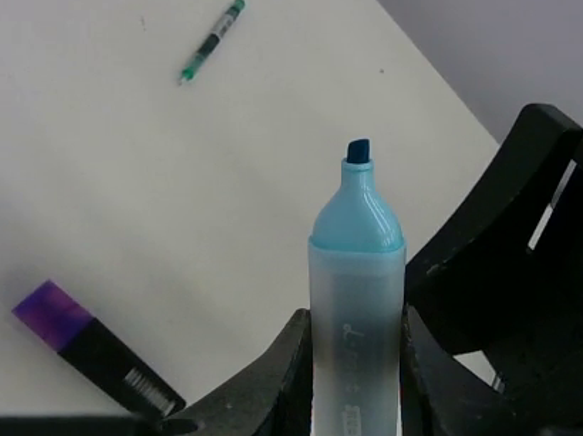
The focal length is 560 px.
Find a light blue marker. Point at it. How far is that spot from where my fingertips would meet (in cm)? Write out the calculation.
Where the fingertips would meet: pixel (354, 320), depth ≈ 14.9 cm
Light blue marker: pixel (356, 320), depth ≈ 13.5 cm
Ahead = object depth - fingertip depth = 13.5 - 14.9 = -1.4 cm
Right of the fingertips ≈ 0.1 cm
Down from the fingertips ≈ -0.2 cm
Total distance = sqrt(ahead^2 + right^2 + down^2) = sqrt((-1.4)^2 + 0.1^2 + (-0.2)^2) = 1.4 cm
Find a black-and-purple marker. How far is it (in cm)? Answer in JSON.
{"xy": [97, 351], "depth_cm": 30.3}
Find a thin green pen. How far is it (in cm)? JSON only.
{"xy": [211, 39], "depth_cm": 45.0}
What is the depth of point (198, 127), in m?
0.417
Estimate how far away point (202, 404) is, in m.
0.088
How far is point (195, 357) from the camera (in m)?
0.351
